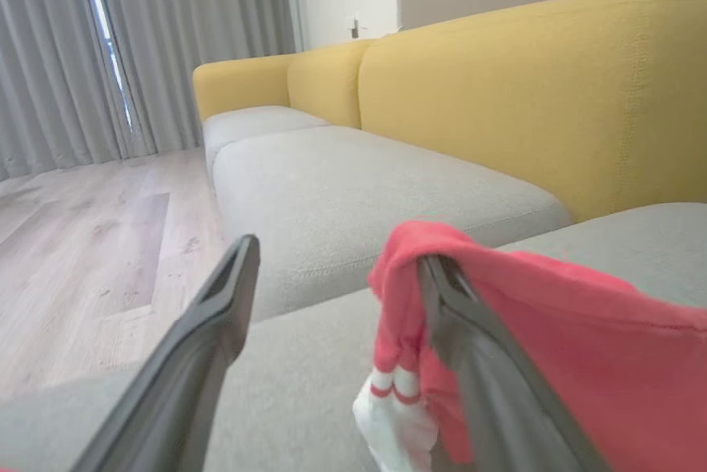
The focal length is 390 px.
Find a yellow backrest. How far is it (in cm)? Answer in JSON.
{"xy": [571, 90], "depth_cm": 68.9}
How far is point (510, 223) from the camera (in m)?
0.626
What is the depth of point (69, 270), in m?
1.371
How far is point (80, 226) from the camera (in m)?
1.795
